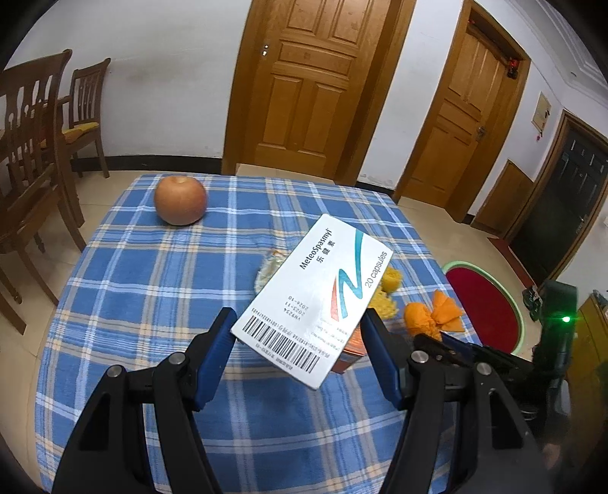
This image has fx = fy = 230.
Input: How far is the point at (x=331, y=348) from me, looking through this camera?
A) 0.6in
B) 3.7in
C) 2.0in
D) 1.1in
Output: B
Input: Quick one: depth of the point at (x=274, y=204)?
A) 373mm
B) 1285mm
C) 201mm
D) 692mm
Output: A
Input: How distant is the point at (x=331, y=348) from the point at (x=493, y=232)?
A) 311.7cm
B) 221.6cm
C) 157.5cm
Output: A
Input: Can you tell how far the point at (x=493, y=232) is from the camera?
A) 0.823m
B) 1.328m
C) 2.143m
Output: C
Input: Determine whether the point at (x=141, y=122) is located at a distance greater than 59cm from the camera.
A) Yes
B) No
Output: A
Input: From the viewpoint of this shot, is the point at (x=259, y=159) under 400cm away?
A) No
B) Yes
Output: B
